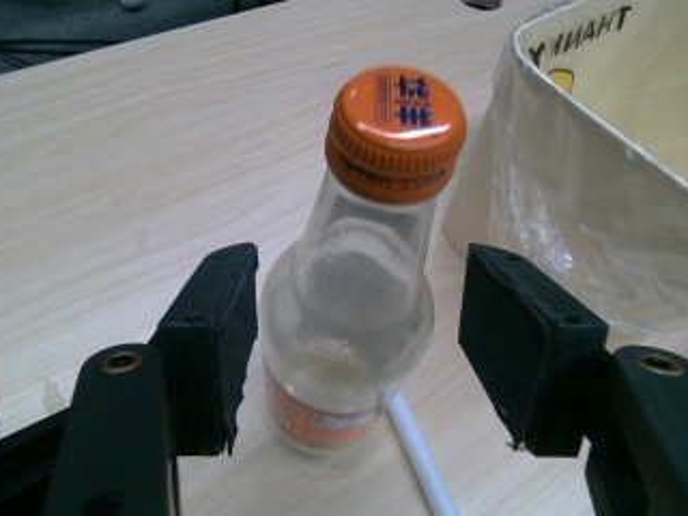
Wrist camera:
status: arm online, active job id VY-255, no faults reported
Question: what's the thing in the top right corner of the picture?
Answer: it's a pale bin-like container with a clear plastic liner over its rim.

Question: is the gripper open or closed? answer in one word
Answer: open

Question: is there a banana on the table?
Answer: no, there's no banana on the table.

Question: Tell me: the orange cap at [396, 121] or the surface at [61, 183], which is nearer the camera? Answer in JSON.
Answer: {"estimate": "orange cap at [396, 121]"}

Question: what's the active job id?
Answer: the active job id is VY-255.

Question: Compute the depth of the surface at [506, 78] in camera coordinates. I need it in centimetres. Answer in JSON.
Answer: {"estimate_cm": 23.3}

